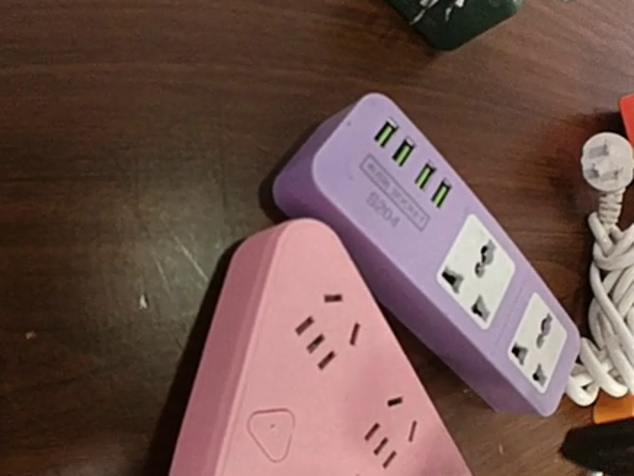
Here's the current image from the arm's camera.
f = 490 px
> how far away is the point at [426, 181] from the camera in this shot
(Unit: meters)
Approx. 0.177 m
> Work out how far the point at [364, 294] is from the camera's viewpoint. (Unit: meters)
Approx. 0.156 m
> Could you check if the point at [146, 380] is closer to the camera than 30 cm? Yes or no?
Yes
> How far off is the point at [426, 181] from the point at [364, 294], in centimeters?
Approx. 5.1 cm
